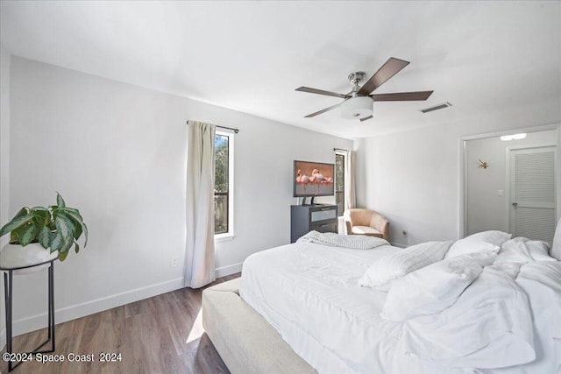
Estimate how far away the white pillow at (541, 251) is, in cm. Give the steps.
Opposite edges: (526, 241), (556, 260)
Physical span ≈ 22.6 cm
Span in the image = sqrt((556 - 526)^2 + (260 - 241)^2) = 36 px
Focal length ≈ 230 px
Distance from the camera = focal length * physical span / span in the image = 230 * 22.6 / 36 = 144.4 cm
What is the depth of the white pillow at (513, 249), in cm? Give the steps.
Opposite edges: (495, 260), (533, 259)
Physical span ≈ 23.6 cm
Span in the image = sqrt((533 - 495)^2 + (260 - 259)^2) = 38 px
Distance from the camera = focal length * physical span / span in the image = 230 * 23.6 / 38 = 142.8 cm
